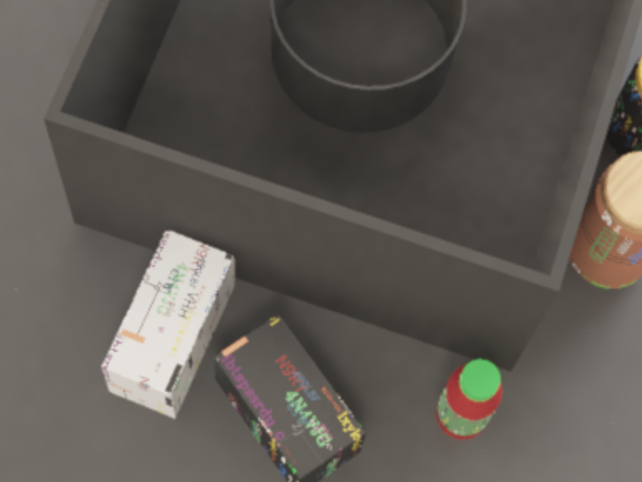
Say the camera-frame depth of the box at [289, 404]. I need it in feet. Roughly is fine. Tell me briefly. 4ft or so.
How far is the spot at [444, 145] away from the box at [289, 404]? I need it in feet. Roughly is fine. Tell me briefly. My estimate is 1ft.
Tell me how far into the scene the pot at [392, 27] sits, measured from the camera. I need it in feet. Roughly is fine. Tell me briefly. The pot at [392, 27] sits about 5ft away.
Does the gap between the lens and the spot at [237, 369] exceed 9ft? No
